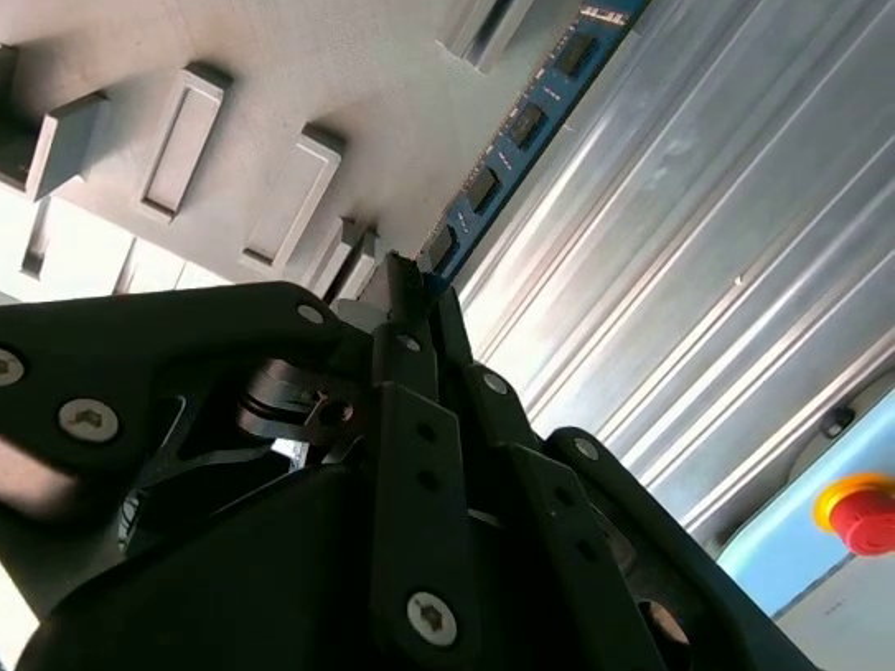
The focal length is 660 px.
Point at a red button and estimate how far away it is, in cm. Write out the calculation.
Pixel: (864, 518)
Opposite edges: (862, 492), (862, 554)
Span in the image = 554 − 492 = 62 px
Real span ≈ 2.8 cm
Distance = focal length × real span / span in the image = 660 × 2.8 / 62 = 29.8 cm
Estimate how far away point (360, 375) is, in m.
0.119
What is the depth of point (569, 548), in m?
0.085
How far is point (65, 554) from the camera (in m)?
0.072
